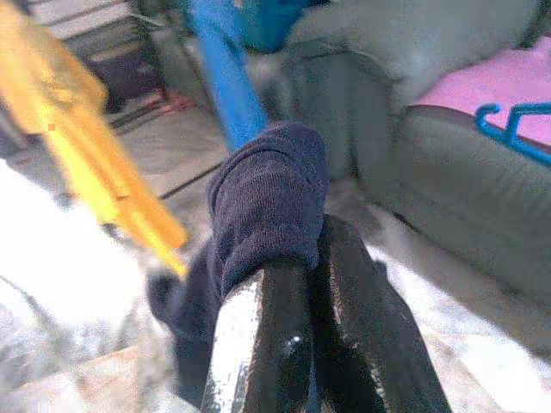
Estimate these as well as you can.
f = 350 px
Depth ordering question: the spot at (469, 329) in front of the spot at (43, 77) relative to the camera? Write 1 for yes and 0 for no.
0
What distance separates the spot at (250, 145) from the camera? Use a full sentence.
From the lens, the spot at (250, 145) is about 0.103 m away.
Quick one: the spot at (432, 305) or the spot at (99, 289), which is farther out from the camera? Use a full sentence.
Between the spot at (99, 289) and the spot at (432, 305), the object deeper in the scene is the spot at (99, 289).
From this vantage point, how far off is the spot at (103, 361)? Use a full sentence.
In this image, the depth of the spot at (103, 361) is roughly 0.908 m.
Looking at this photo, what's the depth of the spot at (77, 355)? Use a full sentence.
The z-distance from the camera to the spot at (77, 355) is 0.932 m.
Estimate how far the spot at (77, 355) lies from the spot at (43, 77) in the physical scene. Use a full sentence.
Taking depth into account, the spot at (43, 77) and the spot at (77, 355) are 0.714 m apart.
